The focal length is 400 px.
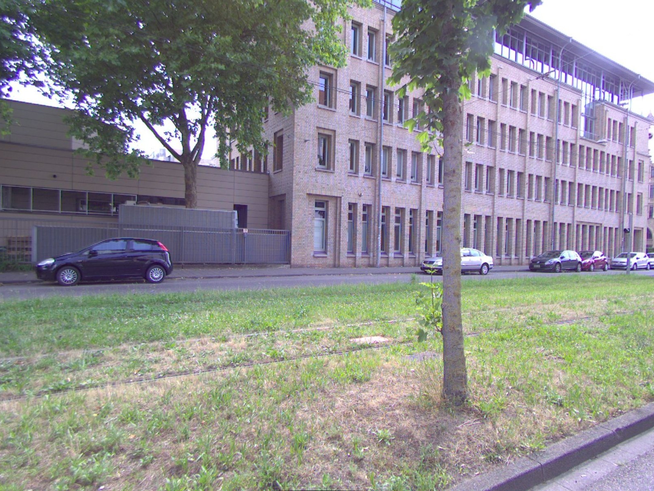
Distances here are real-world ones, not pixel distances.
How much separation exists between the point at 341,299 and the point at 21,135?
840 inches

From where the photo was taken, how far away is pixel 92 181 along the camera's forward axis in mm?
19055

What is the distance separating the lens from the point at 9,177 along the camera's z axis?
1737cm

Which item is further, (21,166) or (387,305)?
(21,166)

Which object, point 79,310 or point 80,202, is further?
point 80,202

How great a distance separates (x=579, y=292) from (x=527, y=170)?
23594 mm

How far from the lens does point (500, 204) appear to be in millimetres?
30912

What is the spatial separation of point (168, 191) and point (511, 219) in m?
25.1

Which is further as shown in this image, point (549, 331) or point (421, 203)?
point (421, 203)

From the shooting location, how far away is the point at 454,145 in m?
3.34

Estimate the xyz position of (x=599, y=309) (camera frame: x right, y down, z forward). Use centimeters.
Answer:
(630, 143, 938)

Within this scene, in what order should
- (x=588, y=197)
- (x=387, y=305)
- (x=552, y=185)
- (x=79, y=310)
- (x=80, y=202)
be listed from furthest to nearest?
(x=588, y=197), (x=552, y=185), (x=80, y=202), (x=387, y=305), (x=79, y=310)

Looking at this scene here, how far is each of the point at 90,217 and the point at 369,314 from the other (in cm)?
1668

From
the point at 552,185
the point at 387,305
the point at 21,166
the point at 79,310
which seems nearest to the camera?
the point at 79,310

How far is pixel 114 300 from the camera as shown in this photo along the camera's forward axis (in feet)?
27.9

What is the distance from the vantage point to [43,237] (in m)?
15.6

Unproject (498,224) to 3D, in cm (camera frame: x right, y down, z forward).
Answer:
(1318, -158, 3105)

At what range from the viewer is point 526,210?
107 ft

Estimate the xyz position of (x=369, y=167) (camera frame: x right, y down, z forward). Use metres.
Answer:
(2.57, -4.52, 24.54)

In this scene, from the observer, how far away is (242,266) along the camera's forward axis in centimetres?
1919

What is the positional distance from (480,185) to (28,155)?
1072 inches

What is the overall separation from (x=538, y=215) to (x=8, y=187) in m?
35.6

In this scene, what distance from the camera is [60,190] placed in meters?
22.1
